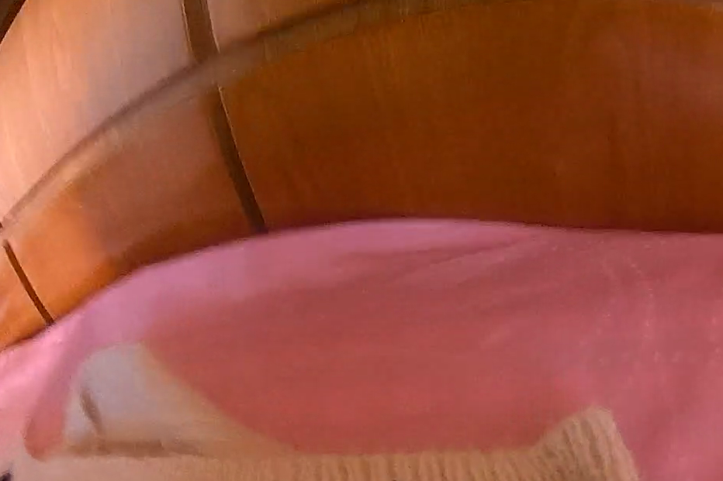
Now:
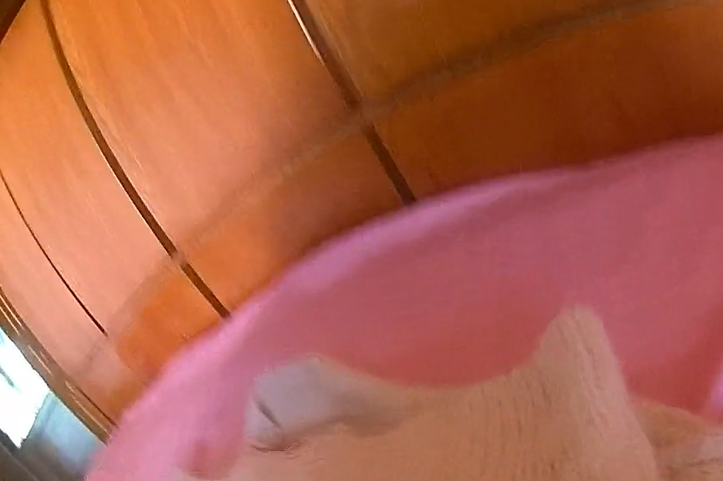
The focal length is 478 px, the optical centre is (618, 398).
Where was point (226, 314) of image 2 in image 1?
[50, 322]
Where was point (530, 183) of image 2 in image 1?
[436, 234]
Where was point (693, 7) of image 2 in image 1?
out of view
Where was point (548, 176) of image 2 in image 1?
[468, 228]
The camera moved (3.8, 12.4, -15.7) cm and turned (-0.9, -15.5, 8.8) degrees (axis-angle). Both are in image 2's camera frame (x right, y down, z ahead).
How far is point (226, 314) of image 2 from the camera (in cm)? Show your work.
In image 1: (50, 322)
Lens distortion: too large to triangulate
Depth ≈ 53.1 cm
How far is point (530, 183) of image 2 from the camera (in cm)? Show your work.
In image 1: (436, 234)
Lens distortion: too large to triangulate
Depth ≈ 43.6 cm
